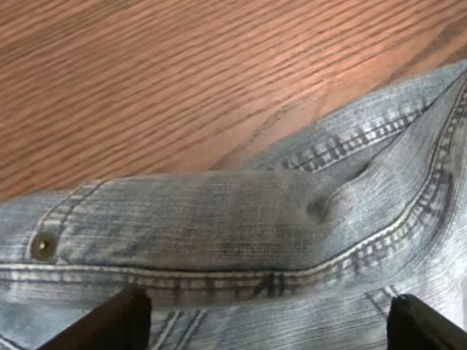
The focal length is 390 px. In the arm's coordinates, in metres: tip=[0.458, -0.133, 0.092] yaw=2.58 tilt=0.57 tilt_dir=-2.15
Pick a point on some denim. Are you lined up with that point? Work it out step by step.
Denim: at (460, 194)
Spot straight below the gripper: (267, 263)
Error right in the image ~ 0.090 m
Error up in the image ~ 0.033 m
Image right, in the arm's axes = (cos(yaw), sin(yaw)) = (cos(2.58), sin(2.58)) = (-0.846, 0.533)
Image up, in the arm's axes = (-sin(yaw), cos(yaw)) = (-0.533, -0.846)
Move = error right * image right + error up * image up = 0.090 * (-0.846, 0.533) + 0.033 * (-0.533, -0.846) = (-0.094, 0.020) m
New position = tip + move = (0.458, -0.133) + (-0.094, 0.020) = (0.364, -0.113) m
Length of the move = sqrt((-0.094)**2 + 0.020**2) = 0.096 m
Lined up (within 0.02 m)? 0.096 >= 0.02, so no
